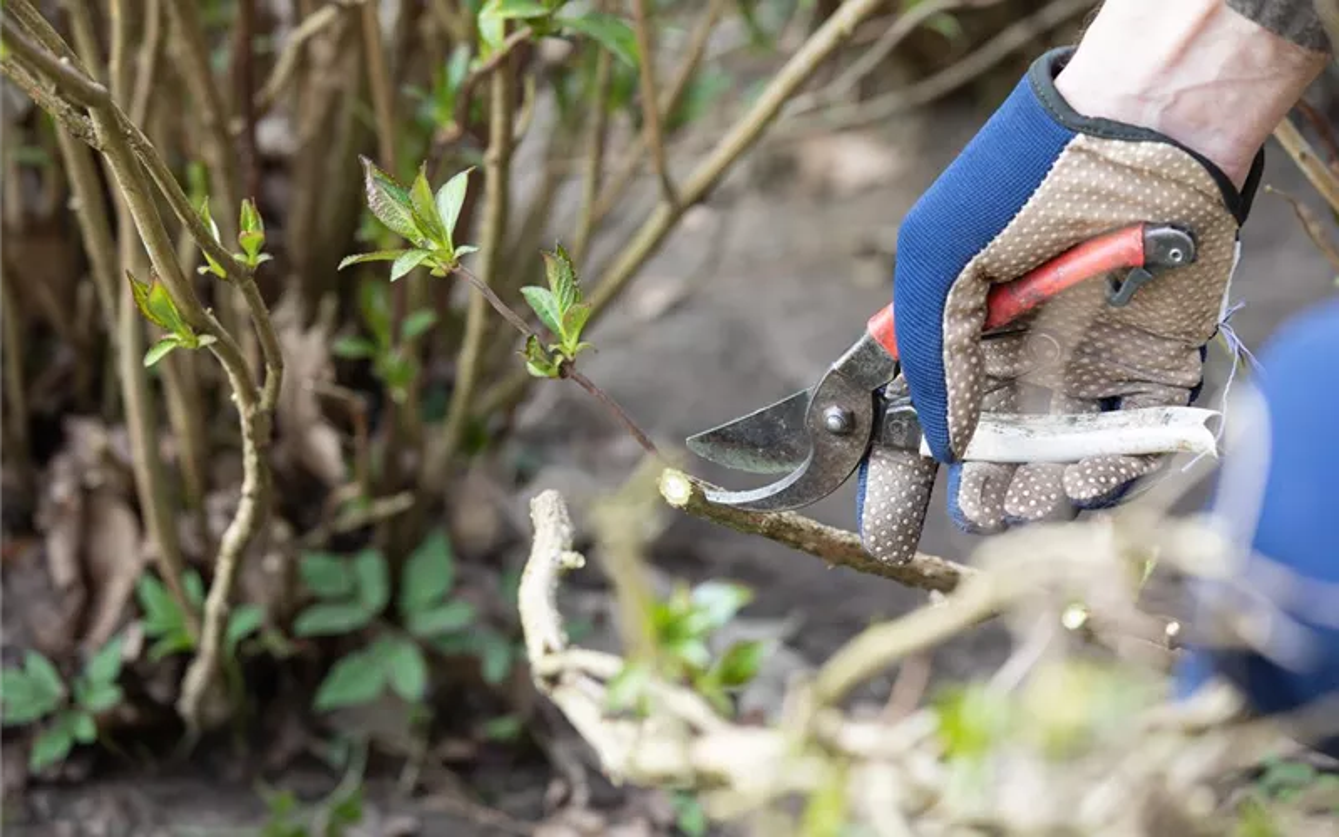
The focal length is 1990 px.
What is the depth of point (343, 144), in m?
1.181
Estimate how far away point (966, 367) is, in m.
0.714
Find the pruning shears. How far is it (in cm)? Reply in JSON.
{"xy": [869, 414], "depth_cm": 76.6}
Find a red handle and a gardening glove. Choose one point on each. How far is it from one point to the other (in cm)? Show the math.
Red handle: pixel (1040, 282), depth: about 71.6 cm
Gardening glove: pixel (1058, 340), depth: about 74.6 cm
Difference across the image: about 2.3 cm
Depth difference = 74.6 - 71.6 = 3.0 cm
Straight-line distance = sqrt(difference across the image^2 + depth difference^2) = sqrt(2.3^2 + 3.0^2) = 3.8 cm
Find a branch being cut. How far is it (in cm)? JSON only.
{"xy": [810, 536], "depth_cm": 79.1}
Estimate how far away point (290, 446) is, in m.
1.115
